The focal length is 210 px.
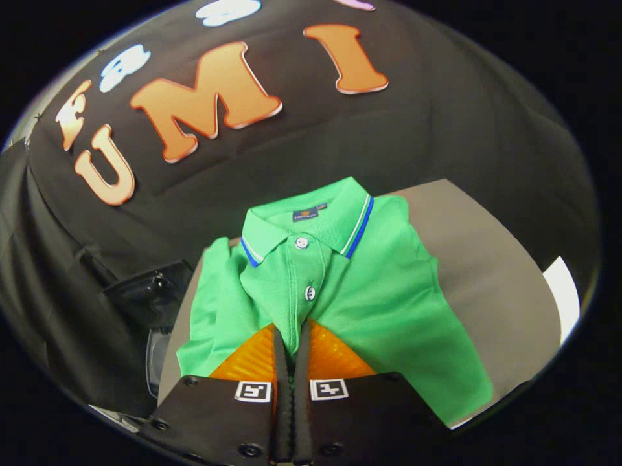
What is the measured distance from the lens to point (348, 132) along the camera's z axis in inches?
21.85

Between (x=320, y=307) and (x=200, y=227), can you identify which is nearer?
(x=320, y=307)

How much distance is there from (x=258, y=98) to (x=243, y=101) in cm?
4.4

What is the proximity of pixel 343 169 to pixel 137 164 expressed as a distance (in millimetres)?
701

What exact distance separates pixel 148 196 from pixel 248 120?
1.551 feet

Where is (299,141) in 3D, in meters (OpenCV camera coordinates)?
(-0.027, -0.301, 0.557)

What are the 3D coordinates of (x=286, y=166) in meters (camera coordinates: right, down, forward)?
(-0.071, -0.228, 0.603)

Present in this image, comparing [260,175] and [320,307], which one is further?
[260,175]

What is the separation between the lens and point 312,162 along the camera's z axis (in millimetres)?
605

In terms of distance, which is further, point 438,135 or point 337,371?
point 438,135

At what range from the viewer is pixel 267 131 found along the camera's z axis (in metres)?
0.525

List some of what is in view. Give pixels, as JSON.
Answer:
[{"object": "green polo shirt", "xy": [377, 291]}]

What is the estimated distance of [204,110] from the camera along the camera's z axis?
1.470ft

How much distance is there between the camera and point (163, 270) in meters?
0.386

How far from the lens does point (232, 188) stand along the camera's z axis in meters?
0.628

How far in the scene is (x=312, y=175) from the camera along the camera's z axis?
24.85 inches

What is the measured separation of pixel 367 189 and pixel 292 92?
0.427 metres

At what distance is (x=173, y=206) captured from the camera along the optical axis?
2.094 feet
